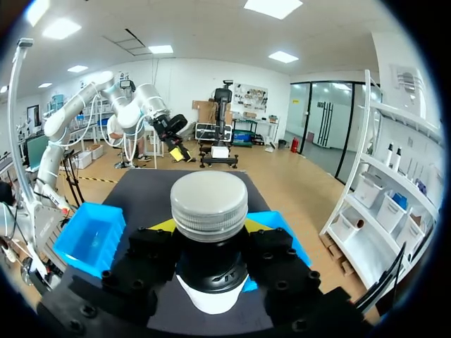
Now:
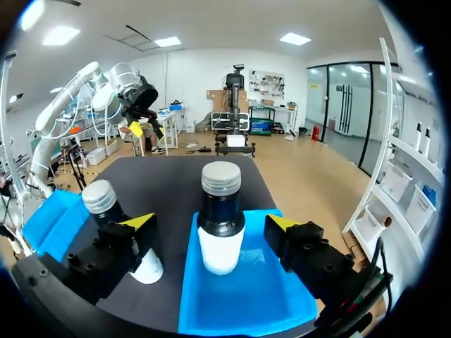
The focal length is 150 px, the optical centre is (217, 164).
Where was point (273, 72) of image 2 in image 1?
[257, 86]
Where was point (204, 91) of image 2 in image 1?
[190, 101]
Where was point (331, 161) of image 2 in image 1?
[308, 172]
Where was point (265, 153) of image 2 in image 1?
[246, 163]
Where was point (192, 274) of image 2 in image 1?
hidden
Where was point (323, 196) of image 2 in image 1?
[300, 203]
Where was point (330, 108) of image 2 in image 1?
[310, 122]
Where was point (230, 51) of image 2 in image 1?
[219, 63]
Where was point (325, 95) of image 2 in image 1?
[306, 110]
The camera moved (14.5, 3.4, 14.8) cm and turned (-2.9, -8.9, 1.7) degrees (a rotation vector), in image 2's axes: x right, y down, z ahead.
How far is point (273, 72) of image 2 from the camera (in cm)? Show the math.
Match in image 1: (257, 86)
Lens distortion: too large to triangulate
Depth by eye ≈ 354.8 cm
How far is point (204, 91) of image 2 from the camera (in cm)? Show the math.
Match in image 1: (190, 101)
Lens distortion: too large to triangulate
Depth by eye ≈ 383.9 cm
